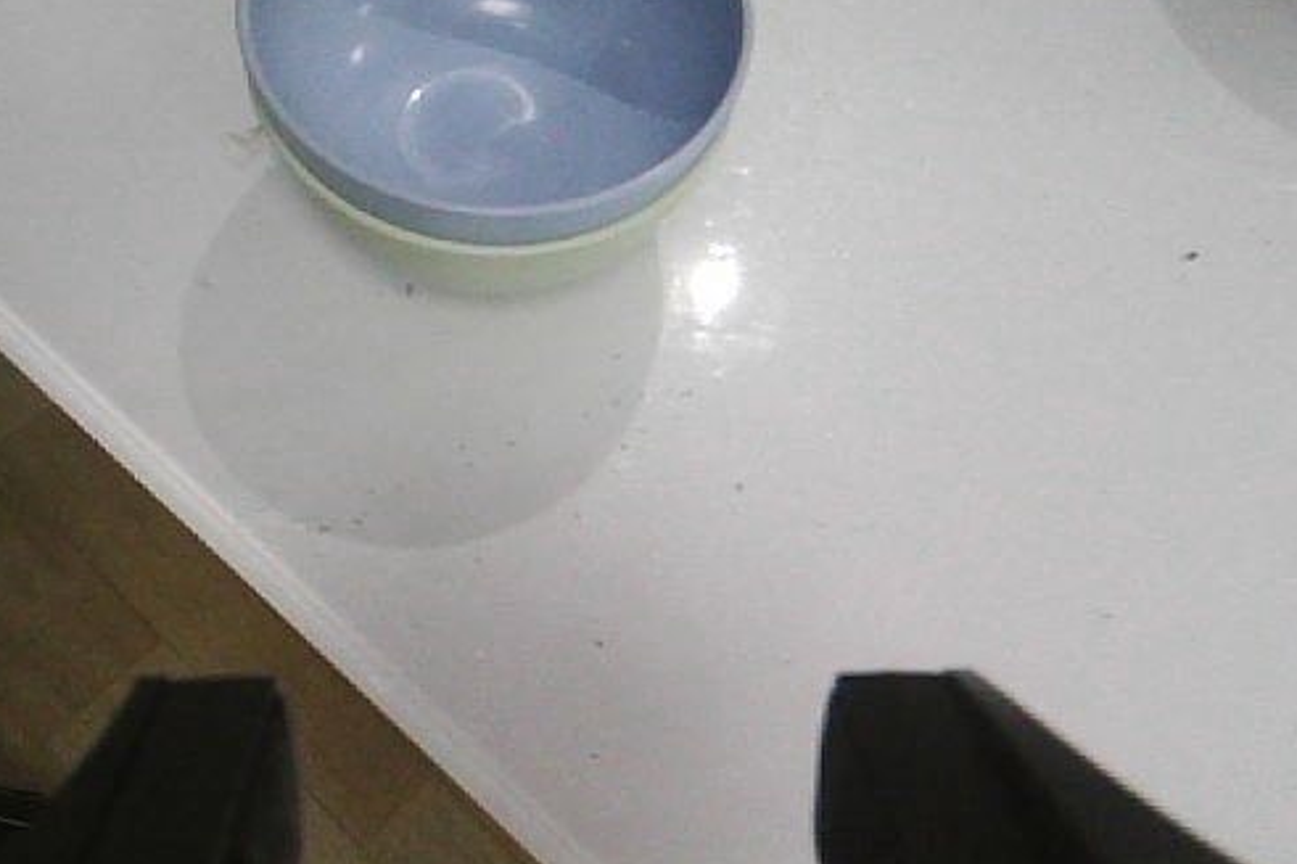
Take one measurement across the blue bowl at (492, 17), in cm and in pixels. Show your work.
Actual size: about 13.3 cm
Edge pixels: (241, 35), (746, 35)
Size in pixels = 746 - 241 = 505 px
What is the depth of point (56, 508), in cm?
115.7
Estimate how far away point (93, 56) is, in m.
0.418
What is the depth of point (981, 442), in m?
0.376
